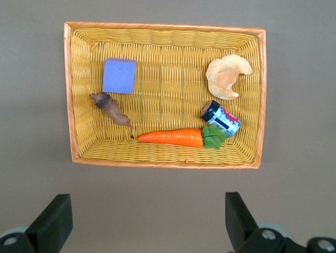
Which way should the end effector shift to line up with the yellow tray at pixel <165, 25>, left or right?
right
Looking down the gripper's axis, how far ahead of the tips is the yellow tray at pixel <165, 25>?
34.5 centimetres
